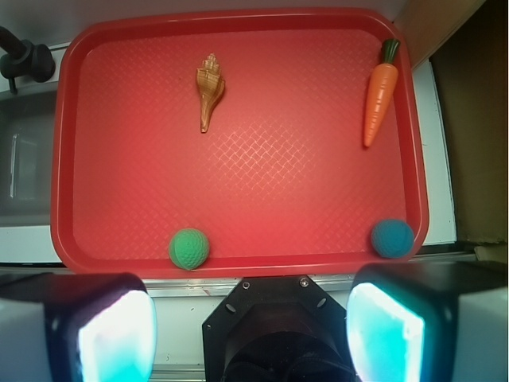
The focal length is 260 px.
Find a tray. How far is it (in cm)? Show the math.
Location: (239, 16)
Edges: (53, 150), (420, 138)
Size in the image = √((420 - 53)² + (150 - 138)²) = 367 px
True size ≈ 43.4 cm
Distance from the camera = focal length × true size / size in the image = 260 × 43.4 / 367 = 30.7 cm
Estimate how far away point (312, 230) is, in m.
0.301
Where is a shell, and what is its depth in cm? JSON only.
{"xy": [211, 89], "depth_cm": 29.8}
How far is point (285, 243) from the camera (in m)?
0.299
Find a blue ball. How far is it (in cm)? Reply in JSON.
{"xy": [394, 237], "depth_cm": 27.2}
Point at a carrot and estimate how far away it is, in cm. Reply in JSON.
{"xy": [379, 95], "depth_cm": 29.6}
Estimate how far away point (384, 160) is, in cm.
30.8
